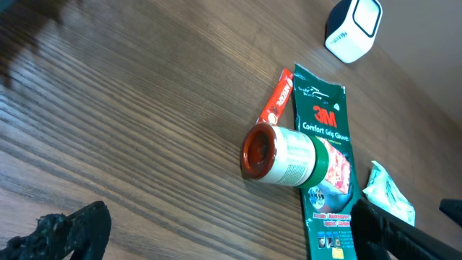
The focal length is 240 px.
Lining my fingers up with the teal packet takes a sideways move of 14.3 centimeters right.
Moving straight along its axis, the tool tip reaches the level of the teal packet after 27.1 centimeters.
